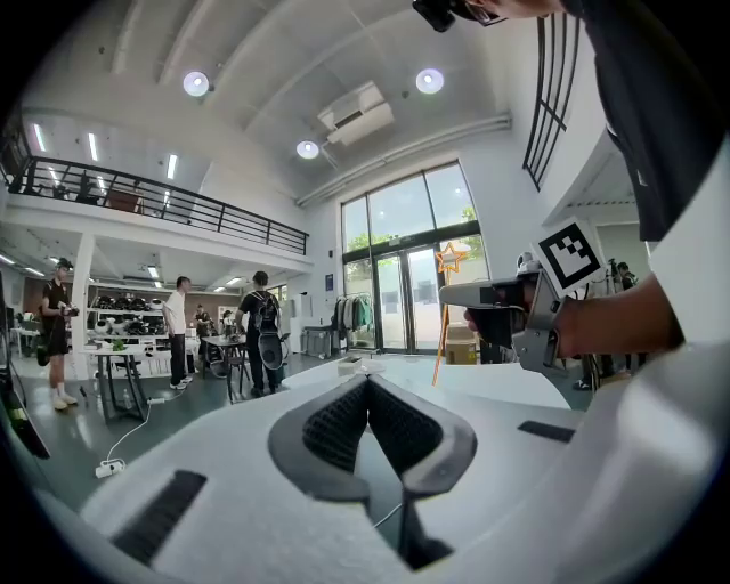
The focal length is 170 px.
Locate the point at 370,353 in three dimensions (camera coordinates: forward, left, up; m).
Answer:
(4.336, -0.100, -1.619)

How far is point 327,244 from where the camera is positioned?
5065mm

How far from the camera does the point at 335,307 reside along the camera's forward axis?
431.8 cm

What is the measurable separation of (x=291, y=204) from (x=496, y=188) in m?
5.827

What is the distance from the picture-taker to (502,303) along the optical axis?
6.65 inches

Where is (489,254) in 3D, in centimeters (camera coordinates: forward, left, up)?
(295.1, -244.3, 71.4)

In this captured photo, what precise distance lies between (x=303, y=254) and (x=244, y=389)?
4.295 m

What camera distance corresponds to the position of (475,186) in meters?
3.110

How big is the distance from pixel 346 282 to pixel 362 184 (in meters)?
2.940

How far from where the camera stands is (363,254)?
4.692 m

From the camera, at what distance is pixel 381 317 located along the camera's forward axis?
435.7 centimetres

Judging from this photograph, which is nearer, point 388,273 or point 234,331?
point 234,331

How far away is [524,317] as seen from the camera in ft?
0.532

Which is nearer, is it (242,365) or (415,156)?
(242,365)

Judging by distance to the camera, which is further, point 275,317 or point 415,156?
point 415,156

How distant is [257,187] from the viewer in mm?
4072

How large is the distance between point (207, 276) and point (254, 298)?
5.007 metres

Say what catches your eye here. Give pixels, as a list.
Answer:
- star (453, 259)
